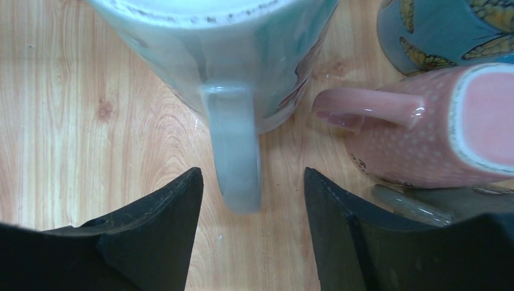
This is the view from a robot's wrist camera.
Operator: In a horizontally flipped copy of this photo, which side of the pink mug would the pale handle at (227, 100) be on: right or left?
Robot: right
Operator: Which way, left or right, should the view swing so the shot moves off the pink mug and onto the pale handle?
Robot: left
